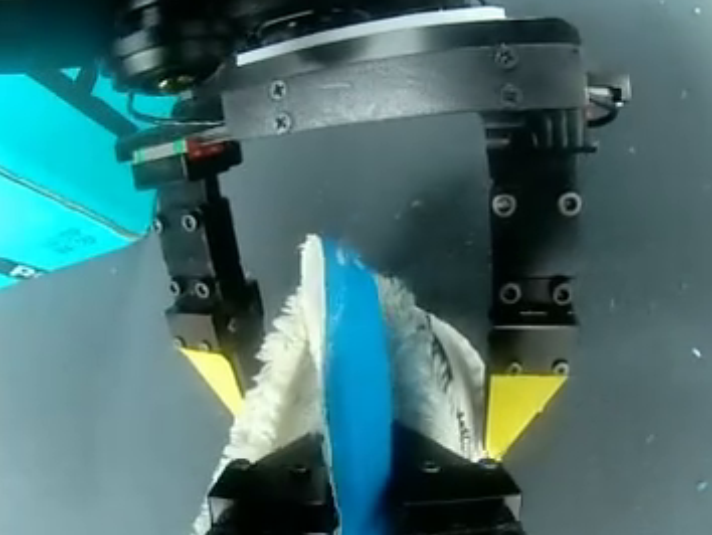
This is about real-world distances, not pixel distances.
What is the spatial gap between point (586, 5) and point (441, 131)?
114 mm

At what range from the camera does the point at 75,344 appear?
235mm

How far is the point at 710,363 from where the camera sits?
0.357 ft

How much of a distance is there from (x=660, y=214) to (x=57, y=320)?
1.175ft

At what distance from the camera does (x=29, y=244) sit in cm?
21.6

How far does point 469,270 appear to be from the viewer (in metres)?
0.154

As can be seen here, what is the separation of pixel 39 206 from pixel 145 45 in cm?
16.0

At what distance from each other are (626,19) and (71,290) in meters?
0.378

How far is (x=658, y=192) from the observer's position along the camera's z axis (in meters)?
0.132

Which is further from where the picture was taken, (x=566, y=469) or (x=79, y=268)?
(x=79, y=268)

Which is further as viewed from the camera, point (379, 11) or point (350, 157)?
point (350, 157)

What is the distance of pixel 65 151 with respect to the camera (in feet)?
0.568

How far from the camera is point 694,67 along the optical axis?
0.136 meters

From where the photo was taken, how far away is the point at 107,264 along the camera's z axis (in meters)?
0.240

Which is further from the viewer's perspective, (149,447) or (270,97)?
(149,447)

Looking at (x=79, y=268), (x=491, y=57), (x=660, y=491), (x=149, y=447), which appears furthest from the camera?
(x=79, y=268)

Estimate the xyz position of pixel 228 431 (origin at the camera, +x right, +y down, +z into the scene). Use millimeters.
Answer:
(-56, 72, 171)

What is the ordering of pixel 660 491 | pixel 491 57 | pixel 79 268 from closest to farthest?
pixel 491 57
pixel 660 491
pixel 79 268

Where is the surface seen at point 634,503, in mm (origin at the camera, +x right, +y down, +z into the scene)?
(95, 81, 106)

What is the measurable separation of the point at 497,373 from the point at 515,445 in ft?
0.183

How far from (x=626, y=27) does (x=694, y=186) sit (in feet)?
0.302

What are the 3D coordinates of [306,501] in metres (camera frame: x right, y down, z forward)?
(-0.010, 0.048, 0.078)

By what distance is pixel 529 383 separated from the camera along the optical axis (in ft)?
0.302
